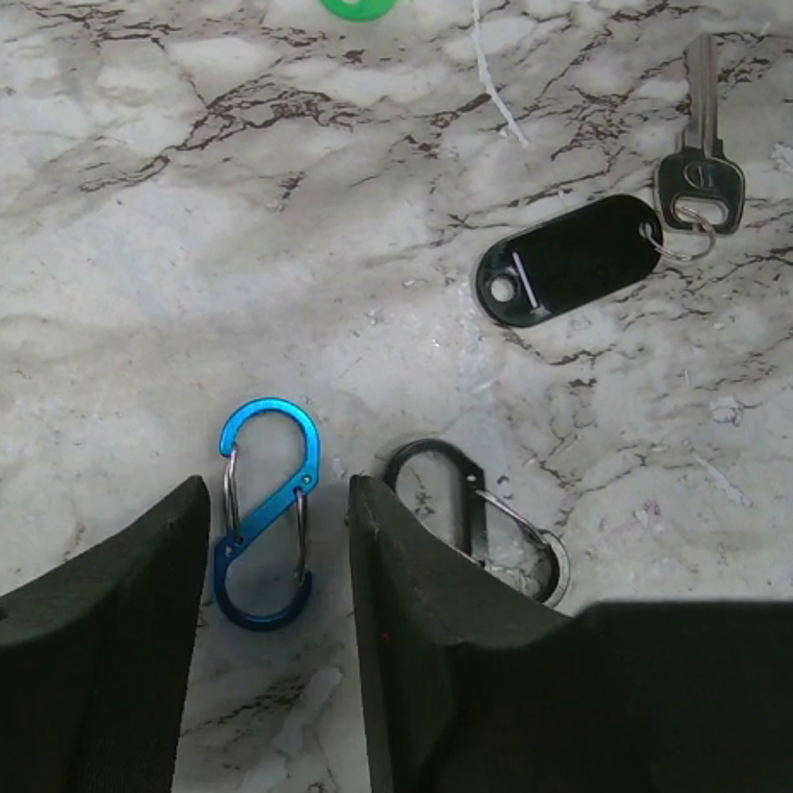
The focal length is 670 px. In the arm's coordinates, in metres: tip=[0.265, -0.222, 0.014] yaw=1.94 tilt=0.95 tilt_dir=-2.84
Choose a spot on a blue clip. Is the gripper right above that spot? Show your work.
Blue clip: at (238, 536)
Going straight down, the gripper lands at: (277, 490)
Offset right in the picture ≈ -0.009 m
Offset up in the picture ≈ -0.010 m
Picture right, in the arm's axes = (cos(yaw), sin(yaw)) = (cos(1.94), sin(1.94)) = (-0.361, 0.933)
Picture up, in the arm's axes = (-sin(yaw), cos(yaw)) = (-0.933, -0.361)
Move = offset right × picture right + offset up × picture up = -0.009 × (-0.361, 0.933) + (-0.010) × (-0.933, -0.361) = (0.013, -0.005) m
Target = tip + move = (0.265, -0.222) + (0.013, -0.005) = (0.278, -0.227) m
Distance to move = √(0.013² + (-0.005)²) = 0.014 m
Lined up (within 0.02 m)? 0.014 < 0.02, so yes
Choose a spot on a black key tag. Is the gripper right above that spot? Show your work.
Black key tag: at (591, 252)
Going straight down, the gripper lands at: (277, 490)
Offset right in the picture ≈ 0.075 m
Offset up in the picture ≈ 0.056 m
Picture right, in the arm's axes = (cos(yaw), sin(yaw)) = (cos(1.94), sin(1.94)) = (-0.361, 0.933)
Picture up, in the arm's axes = (-sin(yaw), cos(yaw)) = (-0.933, -0.361)
Move = offset right × picture right + offset up × picture up = 0.075 × (-0.361, 0.933) + 0.056 × (-0.933, -0.361) = (-0.079, 0.050) m
Target = tip + move = (0.265, -0.222) + (-0.079, 0.050) = (0.186, -0.172) m
Distance to move = √((-0.079)² + 0.050²) = 0.093 m
Lined up (within 0.02 m)? 0.093 ≥ 0.02, so no
